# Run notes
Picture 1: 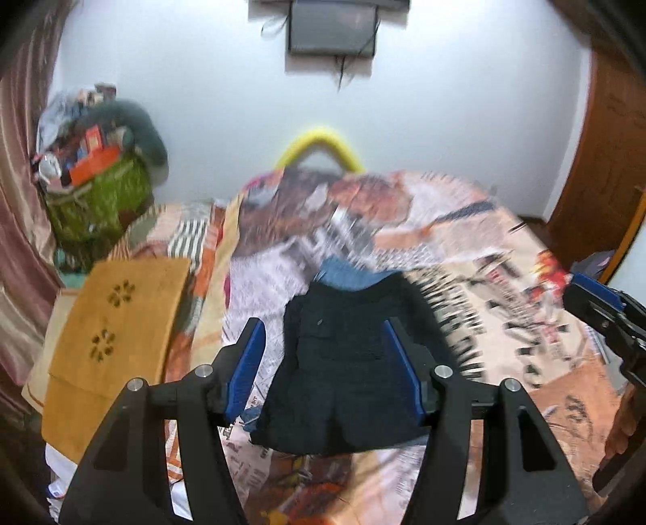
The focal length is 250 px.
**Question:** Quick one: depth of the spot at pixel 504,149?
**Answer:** 124.8 cm.

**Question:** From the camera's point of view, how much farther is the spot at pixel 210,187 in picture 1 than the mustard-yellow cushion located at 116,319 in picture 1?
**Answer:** 91.5 cm.

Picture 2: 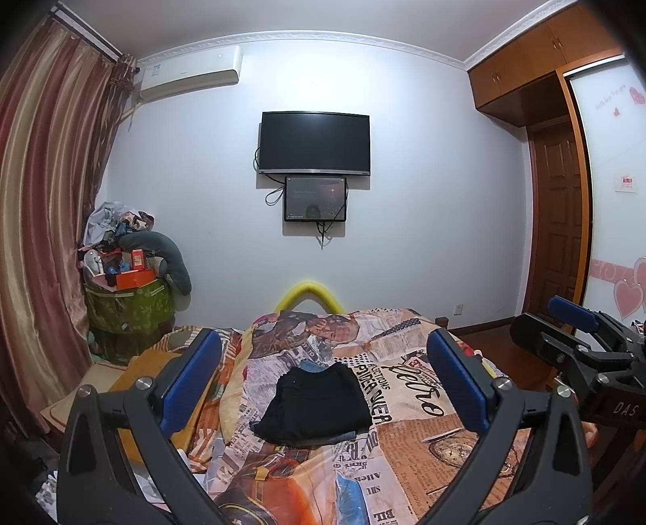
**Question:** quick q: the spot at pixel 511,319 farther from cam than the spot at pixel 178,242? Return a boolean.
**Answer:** True

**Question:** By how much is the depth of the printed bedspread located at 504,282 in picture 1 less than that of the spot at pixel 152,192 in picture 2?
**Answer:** 103.1 cm.

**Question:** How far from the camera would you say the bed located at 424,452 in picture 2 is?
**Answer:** 36.2 cm.

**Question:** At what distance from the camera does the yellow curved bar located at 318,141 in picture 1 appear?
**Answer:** 119.3 cm.

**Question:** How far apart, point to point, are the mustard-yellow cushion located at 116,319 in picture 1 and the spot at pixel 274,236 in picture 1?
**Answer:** 38.9 cm.

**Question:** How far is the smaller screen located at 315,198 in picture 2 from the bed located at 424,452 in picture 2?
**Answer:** 144.3 cm.

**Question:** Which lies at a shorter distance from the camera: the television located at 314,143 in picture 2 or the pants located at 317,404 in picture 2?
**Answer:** The pants.

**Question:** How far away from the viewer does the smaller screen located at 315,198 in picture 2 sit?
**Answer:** 154.6 cm.

